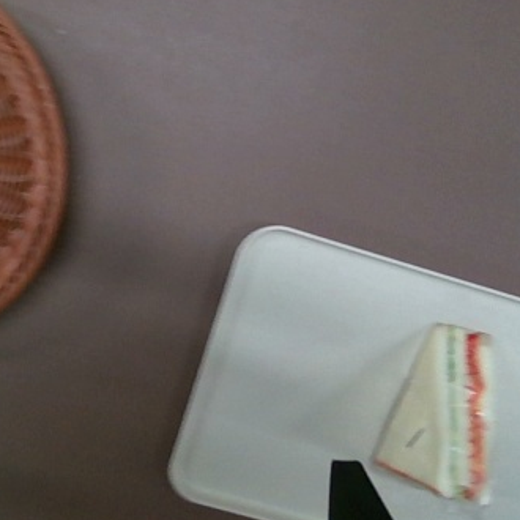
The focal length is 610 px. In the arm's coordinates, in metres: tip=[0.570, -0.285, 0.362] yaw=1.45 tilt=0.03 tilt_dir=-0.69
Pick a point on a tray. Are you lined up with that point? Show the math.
Tray: pixel (320, 325)
Going straight down, the gripper lands at: (192, 250)
Offset right in the picture: about 0.109 m
Offset up in the picture: about -0.065 m
Picture right, in the arm's axes = (cos(yaw), sin(yaw)) = (cos(1.45), sin(1.45)) = (0.121, 0.993)
Picture up, in the arm's axes = (-sin(yaw), cos(yaw)) = (-0.993, 0.121)
Move = offset right * picture right + offset up * picture up = 0.109 * (0.121, 0.993) + (-0.065) * (-0.993, 0.121) = (0.078, 0.100) m
Target = tip + move = (0.570, -0.285) + (0.078, 0.100) = (0.648, -0.185) m
Length of the move = sqrt(0.078^2 + 0.100^2) = 0.127 m
Lined up (within 0.02 m)? 0.127 >= 0.02, so no
